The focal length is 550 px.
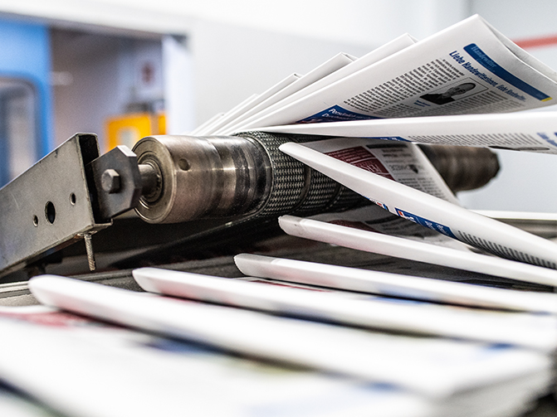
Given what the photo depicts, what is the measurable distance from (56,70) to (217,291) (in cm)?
653

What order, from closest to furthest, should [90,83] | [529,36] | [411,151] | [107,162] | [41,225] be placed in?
[107,162] < [41,225] < [411,151] < [529,36] < [90,83]

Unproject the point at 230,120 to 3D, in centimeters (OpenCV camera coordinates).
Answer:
(-5, -9, 55)

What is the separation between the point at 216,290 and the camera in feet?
1.00

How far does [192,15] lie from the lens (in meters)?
2.44

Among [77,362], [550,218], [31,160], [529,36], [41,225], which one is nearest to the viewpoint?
[77,362]

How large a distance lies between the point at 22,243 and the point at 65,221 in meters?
0.08

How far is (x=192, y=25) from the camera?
244 cm

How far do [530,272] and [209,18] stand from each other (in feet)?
7.85

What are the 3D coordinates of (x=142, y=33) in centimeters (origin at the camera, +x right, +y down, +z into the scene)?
(-58, -75, 236)

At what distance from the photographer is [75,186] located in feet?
1.30

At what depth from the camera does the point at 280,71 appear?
2736mm

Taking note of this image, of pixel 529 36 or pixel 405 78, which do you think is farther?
pixel 529 36

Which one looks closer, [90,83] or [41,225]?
[41,225]

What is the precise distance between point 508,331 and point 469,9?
3.90 metres

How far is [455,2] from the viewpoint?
139 inches

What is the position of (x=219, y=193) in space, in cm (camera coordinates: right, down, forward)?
(-4, -1, 41)

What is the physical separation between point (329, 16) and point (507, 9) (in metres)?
1.34

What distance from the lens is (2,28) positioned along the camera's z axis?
2.27 meters

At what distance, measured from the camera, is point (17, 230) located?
1.55 feet

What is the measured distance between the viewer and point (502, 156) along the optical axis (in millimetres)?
3458

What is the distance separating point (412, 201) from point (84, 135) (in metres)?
0.24

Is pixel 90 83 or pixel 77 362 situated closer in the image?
pixel 77 362
